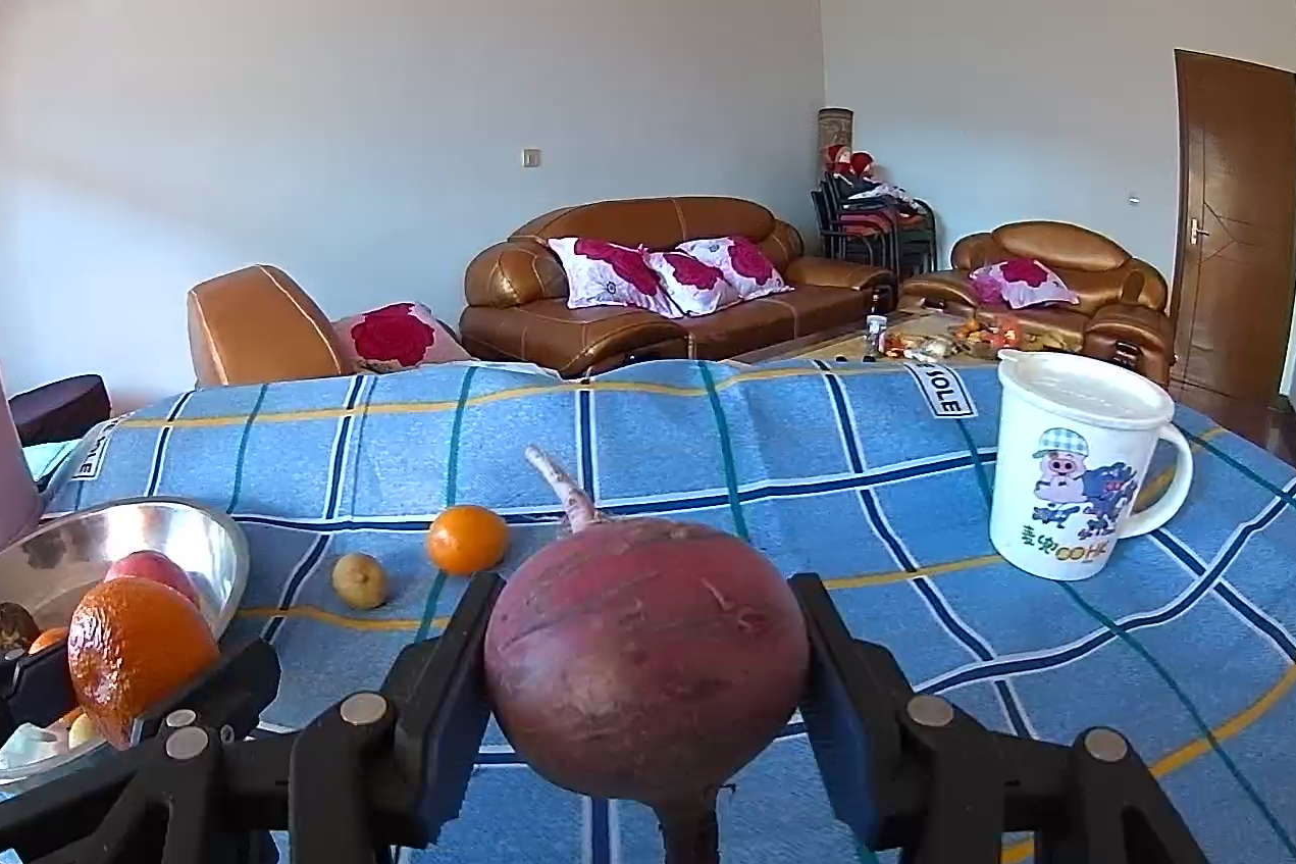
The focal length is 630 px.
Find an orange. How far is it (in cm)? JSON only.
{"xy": [467, 540], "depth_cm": 29.5}
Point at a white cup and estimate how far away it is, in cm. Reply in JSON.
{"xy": [1079, 434], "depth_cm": 23.1}
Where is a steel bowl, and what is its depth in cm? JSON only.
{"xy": [144, 525], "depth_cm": 28.6}
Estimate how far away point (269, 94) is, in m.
1.873
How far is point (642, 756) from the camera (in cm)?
7.9
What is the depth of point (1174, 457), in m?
0.267
